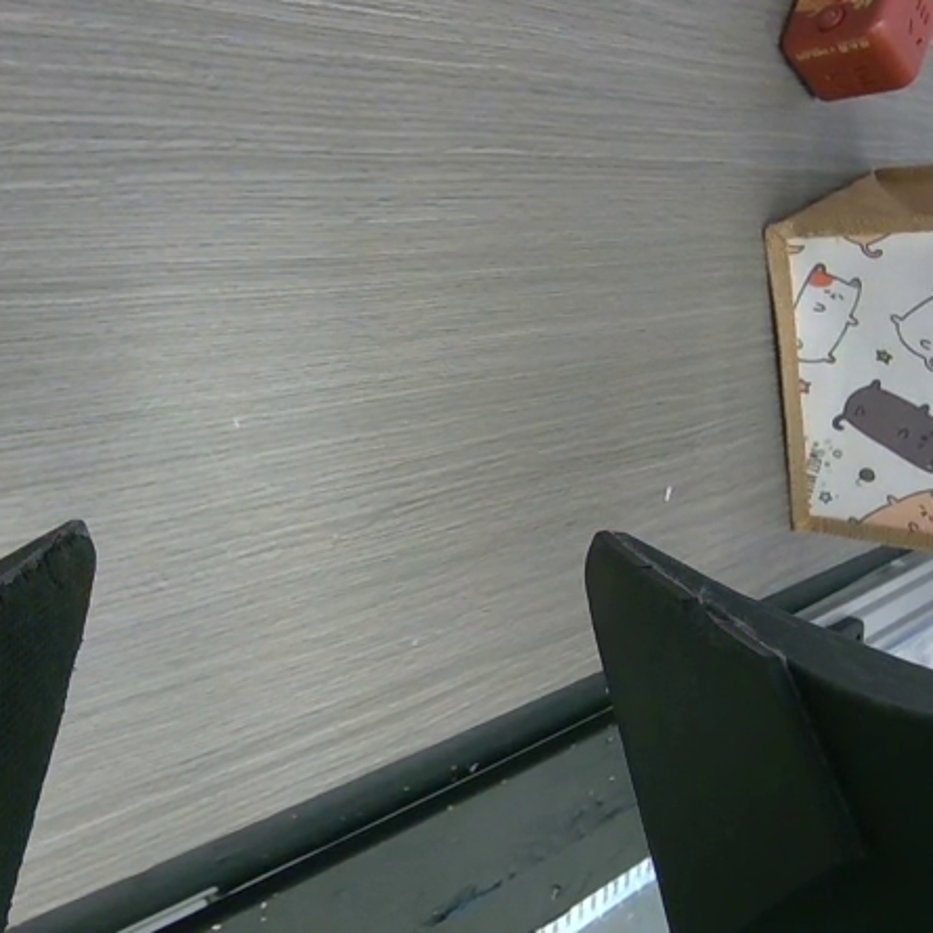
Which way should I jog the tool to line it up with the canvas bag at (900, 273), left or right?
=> right
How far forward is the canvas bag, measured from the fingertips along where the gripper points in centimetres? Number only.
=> 27.7
